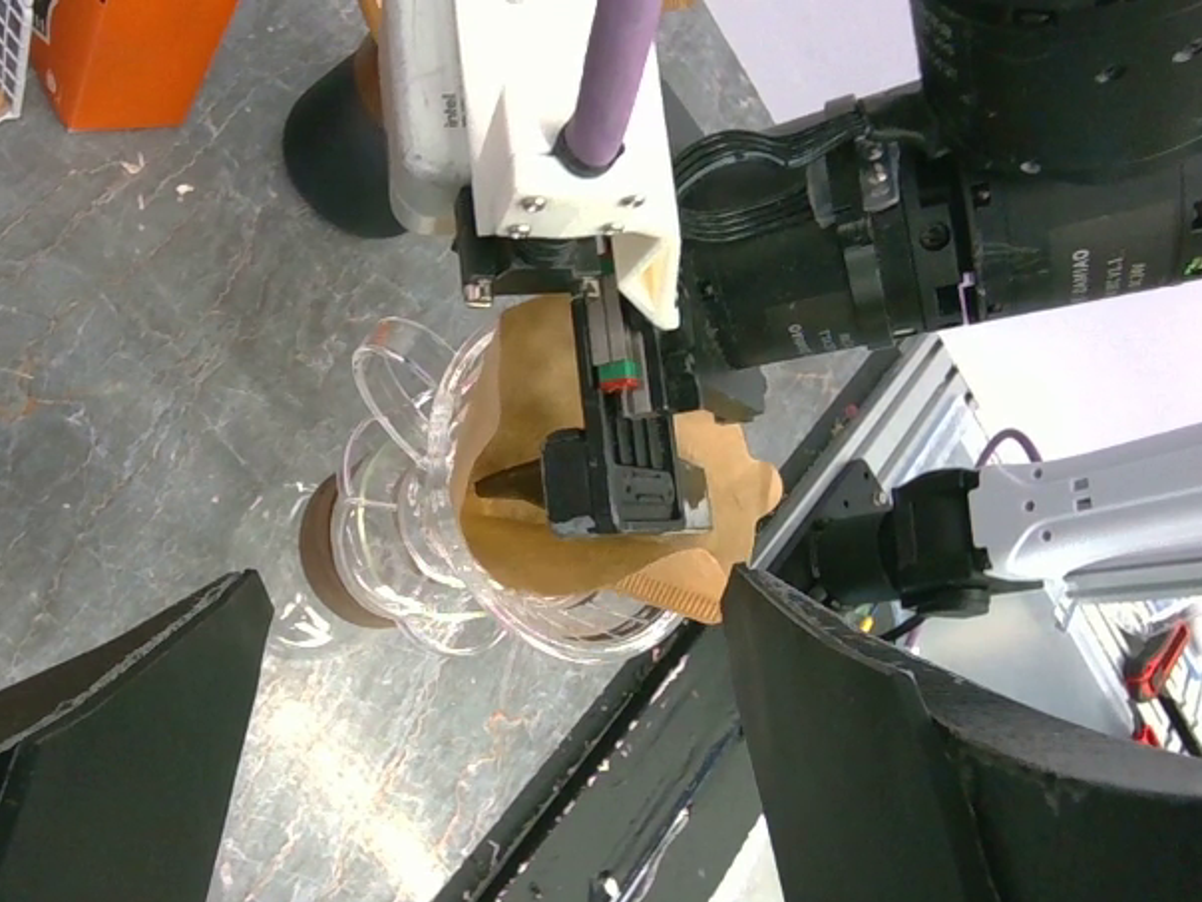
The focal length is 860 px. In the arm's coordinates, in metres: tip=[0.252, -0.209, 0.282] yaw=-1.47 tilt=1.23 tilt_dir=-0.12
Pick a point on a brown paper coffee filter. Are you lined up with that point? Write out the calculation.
Brown paper coffee filter: pixel (667, 568)
Where the gripper would land if lowered straight down: (164, 675)
Offset right in the picture ≈ 0.080 m
Offset up in the picture ≈ 0.018 m
Picture right, in the arm's axes = (cos(yaw), sin(yaw)) = (cos(-1.47), sin(-1.47)) = (0.101, -0.995)
Picture up, in the arm's axes = (-sin(yaw), cos(yaw)) = (0.995, 0.101)
Move = offset right × picture right + offset up × picture up = 0.080 × (0.101, -0.995) + 0.018 × (0.995, 0.101) = (0.026, -0.078) m
Goal = tip + move = (0.252, -0.209) + (0.026, -0.078) = (0.278, -0.287) m
Distance to move = √(0.026² + (-0.078)²) = 0.082 m
Lined up (within 0.02 m)? 0.082 ≥ 0.02, so no
